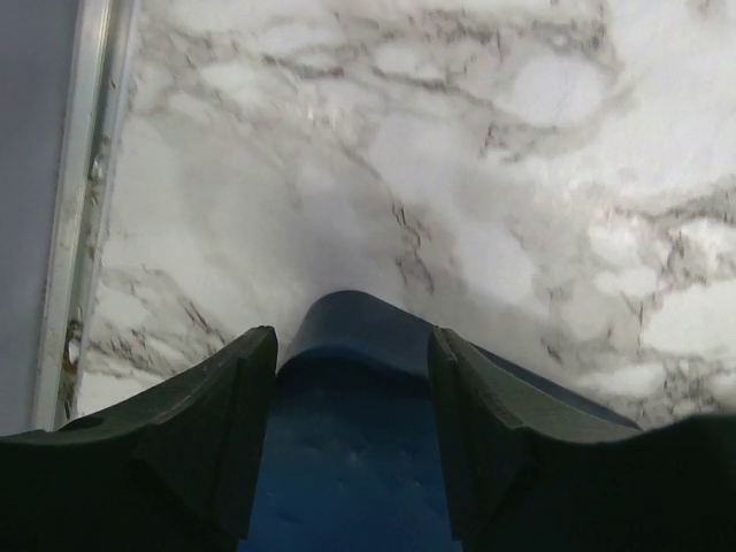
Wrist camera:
From the fingertips, the distance to the box near 346,437 comes to 33 millimeters.
